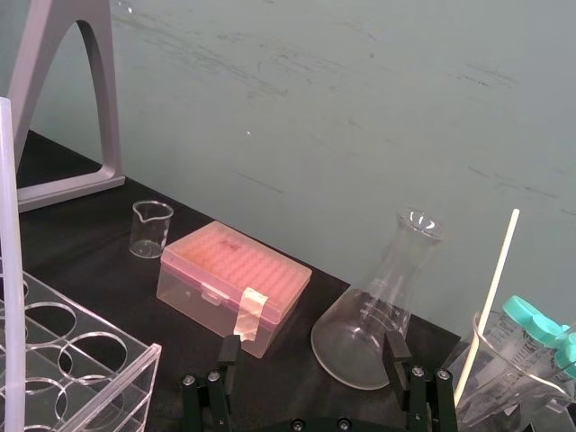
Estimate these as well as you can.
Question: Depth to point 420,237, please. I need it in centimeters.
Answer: 26.1 cm

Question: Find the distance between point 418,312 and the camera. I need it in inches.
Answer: 27.5 in

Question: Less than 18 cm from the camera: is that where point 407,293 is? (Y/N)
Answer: N

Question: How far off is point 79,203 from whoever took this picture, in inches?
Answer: 16.0 in

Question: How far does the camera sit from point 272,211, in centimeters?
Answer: 73.7 cm

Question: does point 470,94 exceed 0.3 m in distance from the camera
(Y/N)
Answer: Y

